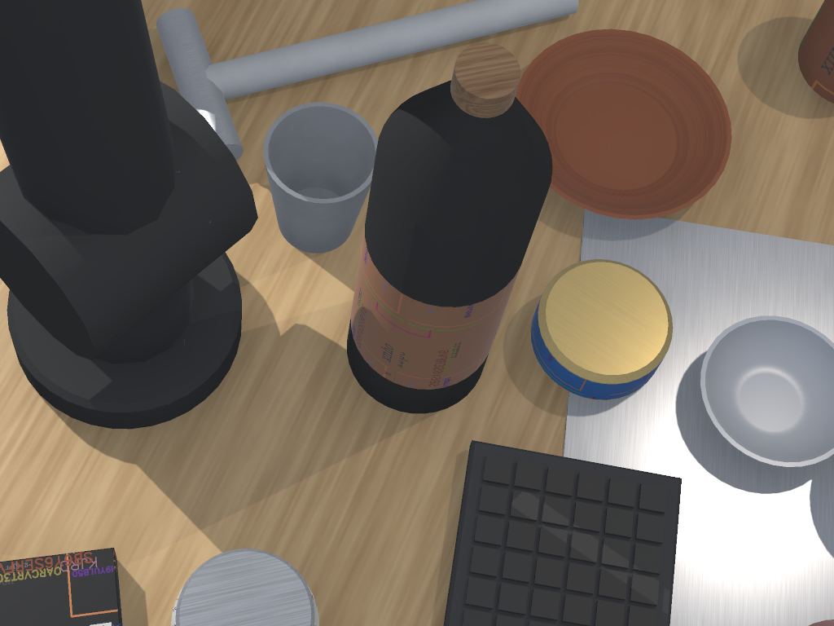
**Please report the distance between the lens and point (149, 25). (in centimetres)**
105.4 cm

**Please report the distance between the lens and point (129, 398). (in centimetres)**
90.2 cm

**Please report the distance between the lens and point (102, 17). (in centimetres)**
65.8 cm

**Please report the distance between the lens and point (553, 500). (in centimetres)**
92.0 cm

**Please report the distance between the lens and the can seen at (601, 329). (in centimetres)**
95.1 cm

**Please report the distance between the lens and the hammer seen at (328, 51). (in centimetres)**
103.1 cm

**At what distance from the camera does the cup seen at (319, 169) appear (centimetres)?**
99.4 cm

